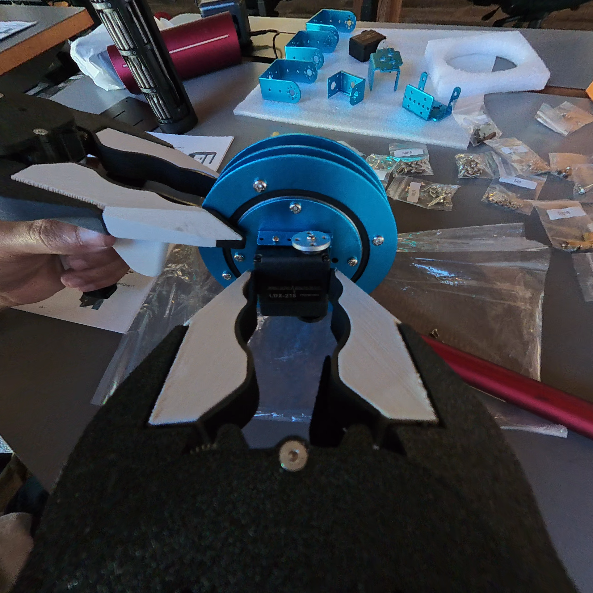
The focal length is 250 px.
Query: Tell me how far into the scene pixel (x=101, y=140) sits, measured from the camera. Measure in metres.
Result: 0.143 m
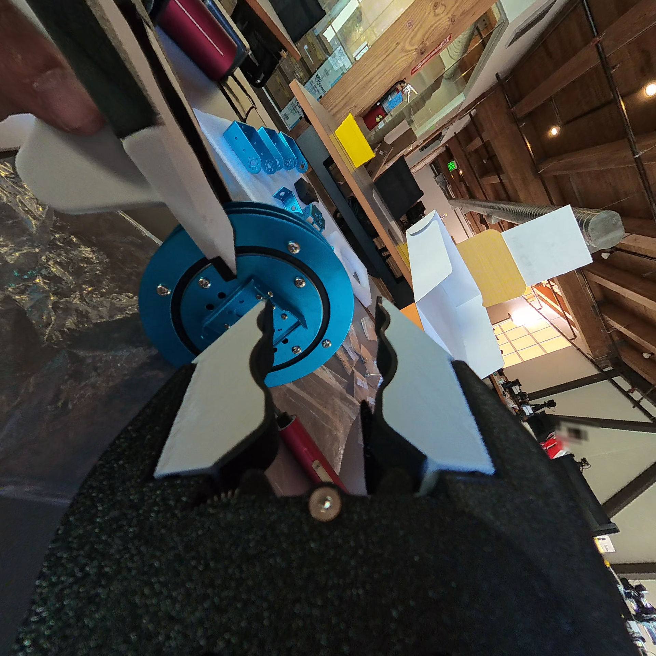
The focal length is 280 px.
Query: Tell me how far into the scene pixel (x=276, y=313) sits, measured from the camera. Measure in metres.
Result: 0.161 m
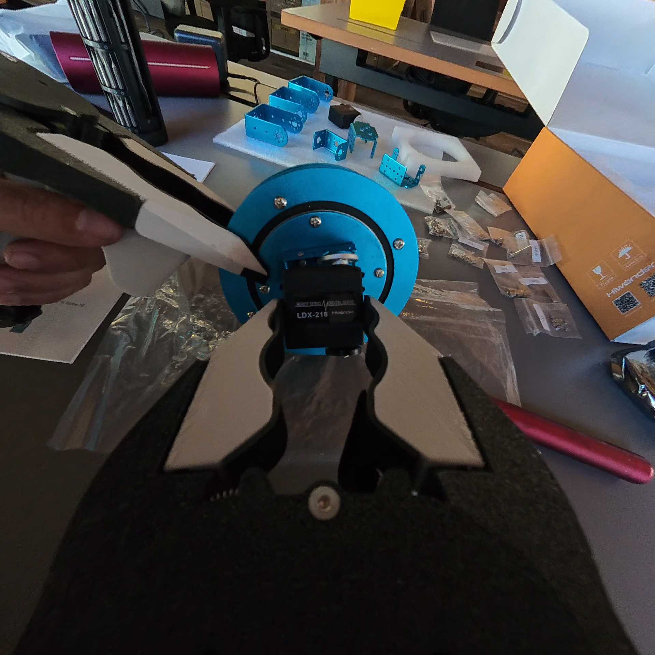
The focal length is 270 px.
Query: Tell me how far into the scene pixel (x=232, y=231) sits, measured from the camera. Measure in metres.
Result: 0.147 m
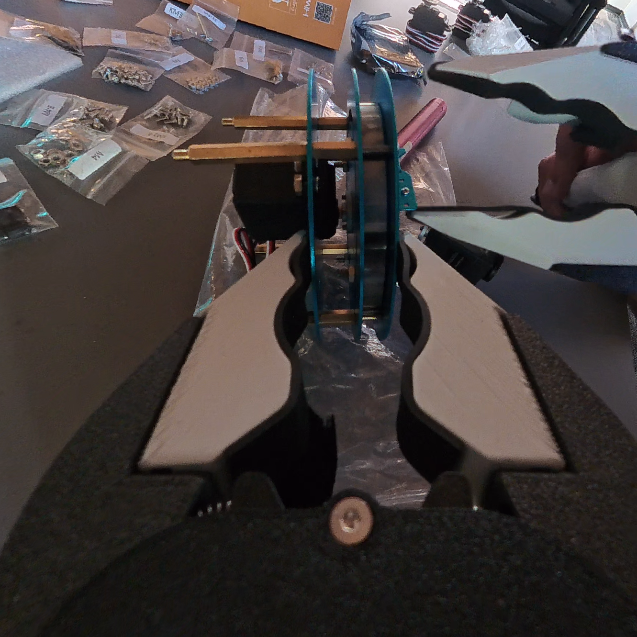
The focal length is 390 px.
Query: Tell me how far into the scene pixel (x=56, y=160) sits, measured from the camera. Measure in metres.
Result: 0.229 m
